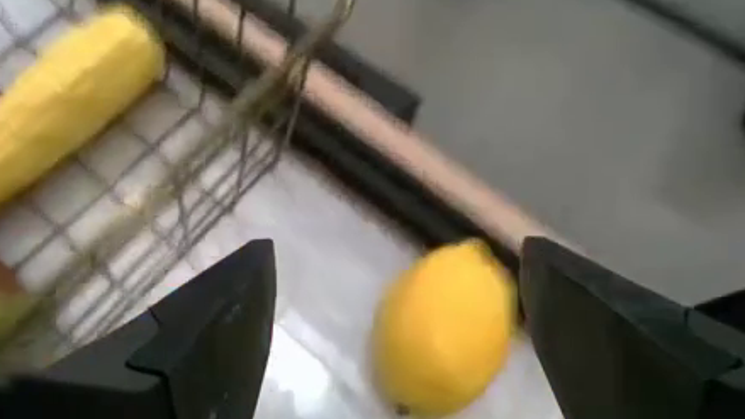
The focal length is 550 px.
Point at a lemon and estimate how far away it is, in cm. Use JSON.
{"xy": [443, 329], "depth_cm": 21.0}
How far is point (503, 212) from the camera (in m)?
0.274
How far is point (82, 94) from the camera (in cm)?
25.4
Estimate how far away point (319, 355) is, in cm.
24.8
